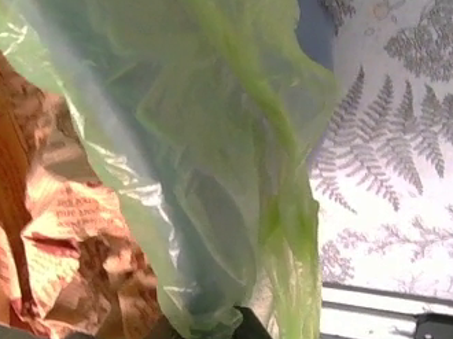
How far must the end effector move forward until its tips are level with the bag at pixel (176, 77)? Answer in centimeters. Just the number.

1.9

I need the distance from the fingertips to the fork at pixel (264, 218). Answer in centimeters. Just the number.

Not in the image.

